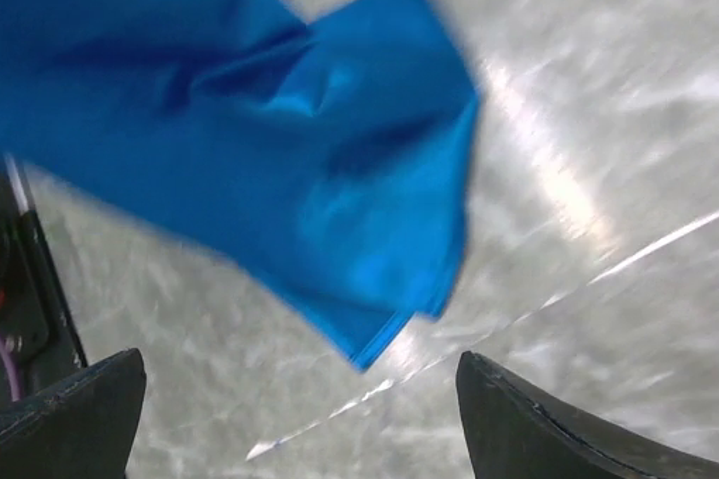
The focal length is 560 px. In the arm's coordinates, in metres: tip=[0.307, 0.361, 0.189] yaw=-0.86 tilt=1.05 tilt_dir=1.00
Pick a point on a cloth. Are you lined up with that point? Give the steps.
Cloth: at (313, 176)
Spot straight below the gripper: (449, 362)
Gap right in the picture ≈ -0.069 m
Gap up in the picture ≈ 0.105 m
Picture right, in the arm's axes = (cos(yaw), sin(yaw)) = (cos(-0.86), sin(-0.86)) = (0.652, -0.758)
Picture up, in the arm's axes = (-sin(yaw), cos(yaw)) = (0.758, 0.652)
Move = gap right × picture right + gap up × picture up = -0.069 × (0.652, -0.758) + 0.105 × (0.758, 0.652) = (0.035, 0.121) m
Goal = tip + move = (0.307, 0.361) + (0.035, 0.121) = (0.342, 0.482) m
Distance to move = √(0.035² + 0.121²) = 0.126 m
Lined up (within 0.02 m)? 0.126 ≥ 0.02, so no
